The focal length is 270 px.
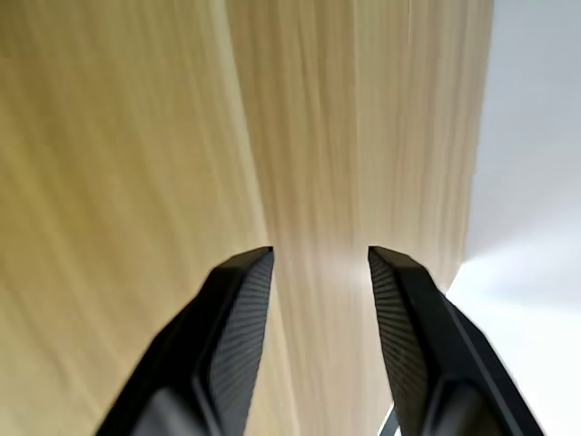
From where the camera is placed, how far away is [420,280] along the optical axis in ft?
0.230

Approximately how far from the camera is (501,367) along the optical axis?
6.0 centimetres

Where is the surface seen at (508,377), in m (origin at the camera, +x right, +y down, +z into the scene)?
(0.046, 0.031, 0.059)

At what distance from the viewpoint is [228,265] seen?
7.7 cm

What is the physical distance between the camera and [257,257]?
0.083m

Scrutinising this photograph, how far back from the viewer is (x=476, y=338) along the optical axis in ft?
0.207

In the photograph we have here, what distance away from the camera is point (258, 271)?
0.080 meters

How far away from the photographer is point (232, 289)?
0.220 ft

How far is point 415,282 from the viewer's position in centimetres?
7.0

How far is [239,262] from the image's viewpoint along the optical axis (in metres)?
0.079
